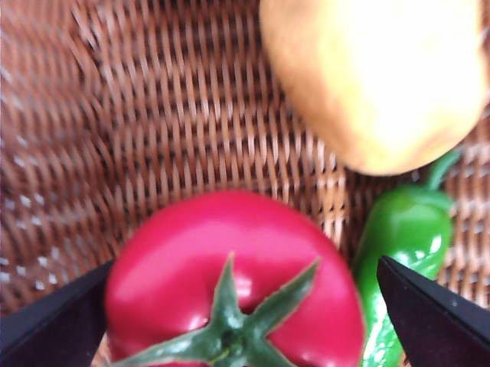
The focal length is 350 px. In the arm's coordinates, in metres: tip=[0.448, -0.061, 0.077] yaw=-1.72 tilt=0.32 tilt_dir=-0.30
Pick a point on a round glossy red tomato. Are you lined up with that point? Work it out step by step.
Round glossy red tomato: at (229, 286)
Spot straight below the gripper: (253, 267)
Gap right in the picture ~ -0.008 m
Gap up in the picture ~ 0.005 m (measured in the arm's xy plane; from this camera angle, the point appears below the landing spot)
Picture right, in the arm's axes = (cos(yaw), sin(yaw)) = (cos(-1.72), sin(-1.72)) = (-0.149, -0.989)
Picture up, in the arm's axes = (-sin(yaw), cos(yaw)) = (0.989, -0.149)
Move = gap right * picture right + gap up * picture up = -0.008 * (-0.149, -0.989) + 0.005 * (0.989, -0.149) = (0.006, 0.007) m
Target = tip + move = (0.448, -0.061) + (0.006, 0.007) = (0.454, -0.054) m
Distance to move = sqrt(0.006**2 + 0.007**2) = 0.009 m
Lined up (within 0.02 m)? 0.009 < 0.02, so yes
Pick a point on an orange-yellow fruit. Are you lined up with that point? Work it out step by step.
Orange-yellow fruit: at (374, 77)
Spot straight below the gripper: (253, 267)
Gap right in the picture ~ 0.036 m
Gap up in the picture ~ 0.063 m
Picture right, in the arm's axes = (cos(yaw), sin(yaw)) = (cos(-1.72), sin(-1.72)) = (-0.149, -0.989)
Picture up, in the arm's axes = (-sin(yaw), cos(yaw)) = (0.989, -0.149)
Move = gap right * picture right + gap up * picture up = 0.036 * (-0.149, -0.989) + 0.063 * (0.989, -0.149) = (0.057, -0.045) m
Target = tip + move = (0.448, -0.061) + (0.057, -0.045) = (0.505, -0.106) m
Distance to move = sqrt(0.057**2 + (-0.045)**2) = 0.073 m
Lined up (within 0.02 m)? 0.073 >= 0.02, so no
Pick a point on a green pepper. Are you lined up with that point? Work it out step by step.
Green pepper: at (403, 251)
Spot straight below the gripper: (253, 267)
Gap right in the picture ~ 0.058 m
Gap up in the picture ~ 0.004 m
Picture right, in the arm's axes = (cos(yaw), sin(yaw)) = (cos(-1.72), sin(-1.72)) = (-0.149, -0.989)
Picture up, in the arm's axes = (-sin(yaw), cos(yaw)) = (0.989, -0.149)
Move = gap right * picture right + gap up * picture up = 0.058 * (-0.149, -0.989) + 0.004 * (0.989, -0.149) = (-0.005, -0.058) m
Target = tip + move = (0.448, -0.061) + (-0.005, -0.058) = (0.443, -0.119) m
Distance to move = sqrt((-0.005)**2 + (-0.058)**2) = 0.058 m
Lined up (within 0.02 m)? 0.058 >= 0.02, so no
